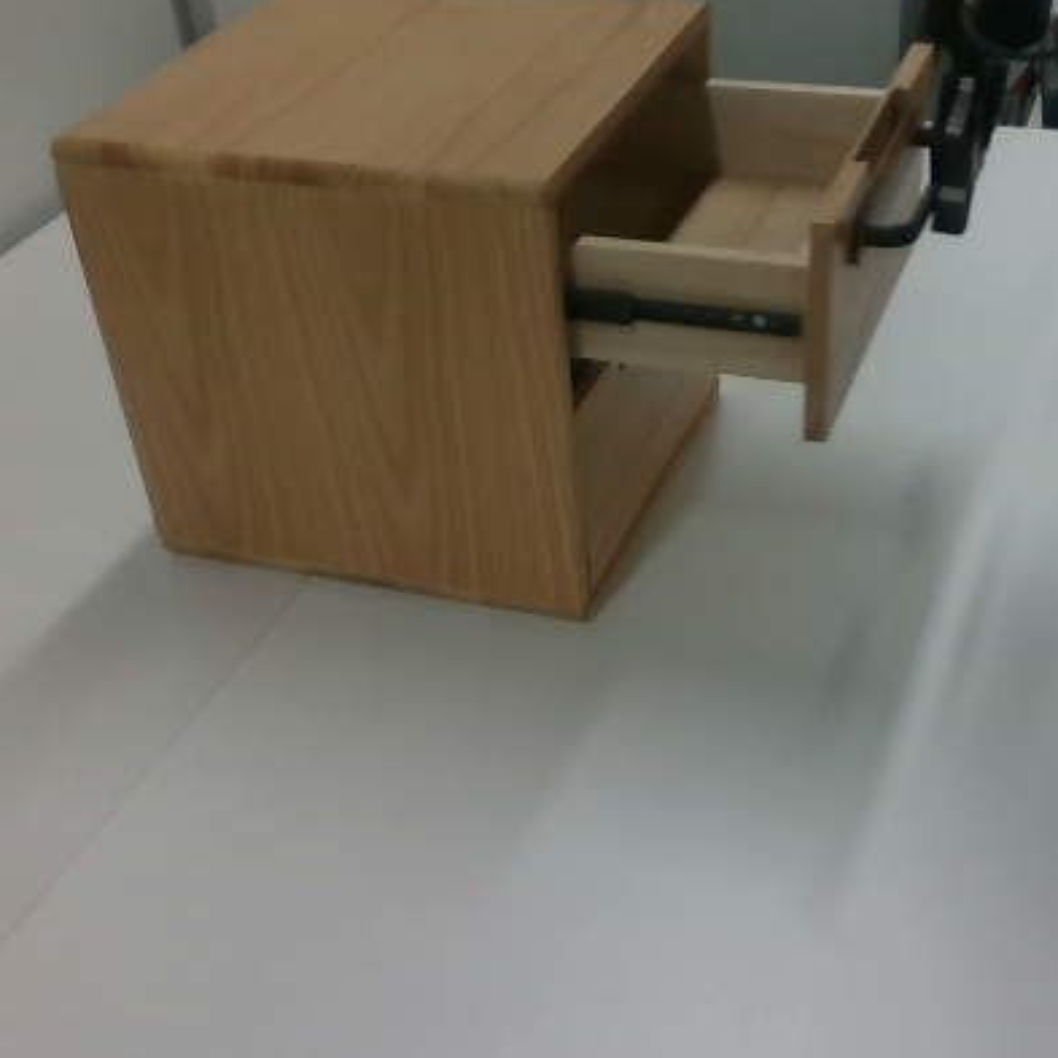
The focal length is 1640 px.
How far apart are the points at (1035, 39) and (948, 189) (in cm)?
11.1
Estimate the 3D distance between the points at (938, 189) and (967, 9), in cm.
13.0
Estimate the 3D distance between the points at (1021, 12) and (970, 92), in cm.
5.3
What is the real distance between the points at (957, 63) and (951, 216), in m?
0.111
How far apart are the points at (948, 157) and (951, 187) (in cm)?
4.8
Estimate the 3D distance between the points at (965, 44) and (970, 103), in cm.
3.5
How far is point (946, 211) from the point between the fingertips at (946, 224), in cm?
1.8
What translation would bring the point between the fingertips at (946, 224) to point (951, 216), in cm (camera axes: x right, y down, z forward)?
-0.1, -0.1, -1.9
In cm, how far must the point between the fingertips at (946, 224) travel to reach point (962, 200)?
2.4
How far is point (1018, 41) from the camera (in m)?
0.958
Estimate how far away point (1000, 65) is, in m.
1.007
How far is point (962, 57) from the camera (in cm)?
96.4
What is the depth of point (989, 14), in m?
0.946
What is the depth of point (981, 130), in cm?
100.7
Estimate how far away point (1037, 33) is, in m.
0.965
